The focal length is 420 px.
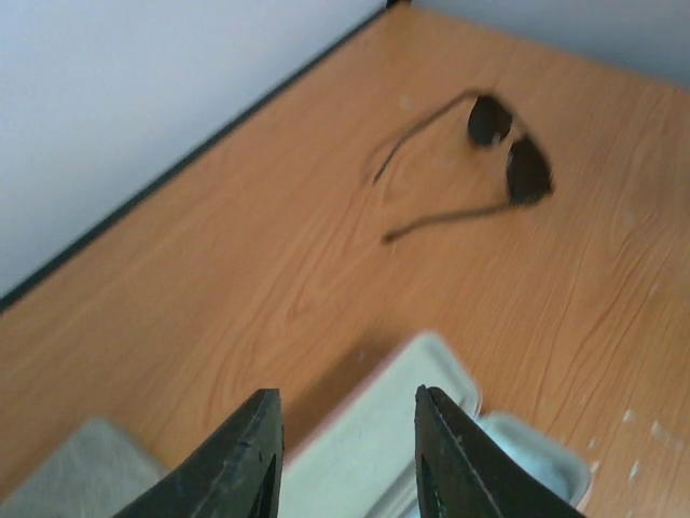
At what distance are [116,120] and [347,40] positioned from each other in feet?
1.134

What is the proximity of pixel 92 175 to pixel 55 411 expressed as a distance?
0.687 ft

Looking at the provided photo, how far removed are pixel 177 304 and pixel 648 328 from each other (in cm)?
37.1

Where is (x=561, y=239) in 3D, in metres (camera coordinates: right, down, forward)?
(0.195, -0.019, 0.373)

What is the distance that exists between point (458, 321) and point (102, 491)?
0.845 feet

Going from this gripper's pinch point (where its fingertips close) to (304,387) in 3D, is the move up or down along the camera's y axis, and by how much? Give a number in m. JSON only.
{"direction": "down", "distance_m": 0.056}

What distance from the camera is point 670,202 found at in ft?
1.297

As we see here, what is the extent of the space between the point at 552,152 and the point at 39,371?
500mm

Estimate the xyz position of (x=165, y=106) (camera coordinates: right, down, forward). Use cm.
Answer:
(-17.6, -15.4, 41.8)

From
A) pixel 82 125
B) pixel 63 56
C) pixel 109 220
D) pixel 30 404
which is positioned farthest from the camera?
pixel 109 220

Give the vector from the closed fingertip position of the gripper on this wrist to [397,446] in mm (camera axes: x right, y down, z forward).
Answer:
(34, 83, 171)

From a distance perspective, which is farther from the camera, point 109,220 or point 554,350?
point 109,220

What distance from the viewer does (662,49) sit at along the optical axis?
20.14 inches

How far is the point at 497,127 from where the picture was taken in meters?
0.408

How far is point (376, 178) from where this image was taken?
41.5 cm

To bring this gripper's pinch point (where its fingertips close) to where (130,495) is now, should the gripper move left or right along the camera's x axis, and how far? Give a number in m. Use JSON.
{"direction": "left", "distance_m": 0.118}

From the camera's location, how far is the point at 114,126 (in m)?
0.383

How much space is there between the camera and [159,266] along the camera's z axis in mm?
360

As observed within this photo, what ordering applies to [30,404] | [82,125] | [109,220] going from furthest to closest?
[109,220] > [82,125] > [30,404]

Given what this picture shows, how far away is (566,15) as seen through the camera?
548 mm

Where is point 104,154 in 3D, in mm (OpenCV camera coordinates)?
(-220, -98, 387)

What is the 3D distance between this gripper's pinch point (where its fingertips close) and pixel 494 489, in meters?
0.045

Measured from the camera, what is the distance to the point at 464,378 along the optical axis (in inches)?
11.08

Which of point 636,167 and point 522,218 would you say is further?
point 636,167

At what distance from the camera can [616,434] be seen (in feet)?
0.920

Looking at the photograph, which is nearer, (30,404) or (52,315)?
(30,404)

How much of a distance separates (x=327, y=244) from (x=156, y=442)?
0.198m
